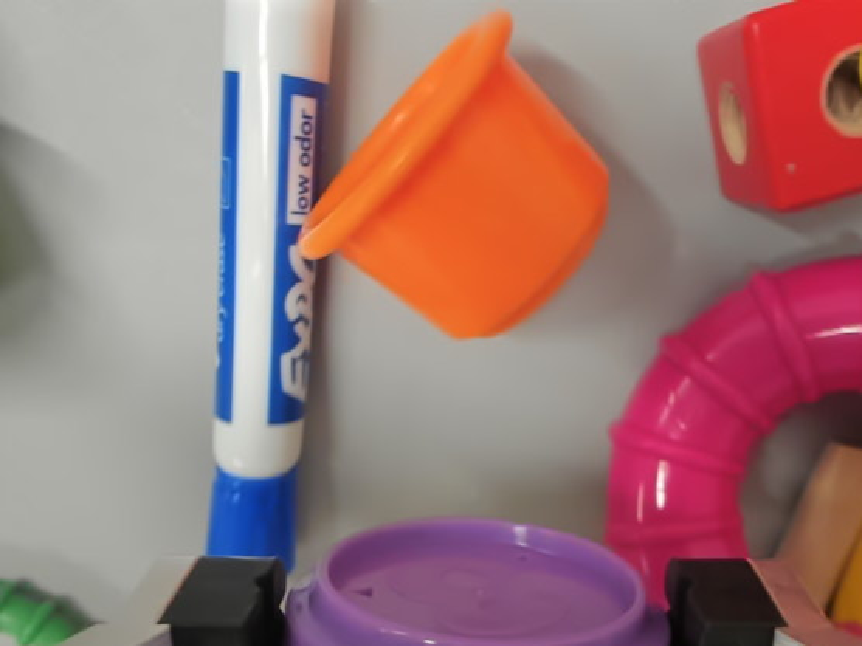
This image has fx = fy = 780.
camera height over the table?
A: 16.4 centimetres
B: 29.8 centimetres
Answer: A
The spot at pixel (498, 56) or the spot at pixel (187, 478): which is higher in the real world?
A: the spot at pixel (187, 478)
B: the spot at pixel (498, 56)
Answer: B
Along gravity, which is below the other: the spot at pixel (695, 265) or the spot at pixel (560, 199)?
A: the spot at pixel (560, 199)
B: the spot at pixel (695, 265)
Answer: B
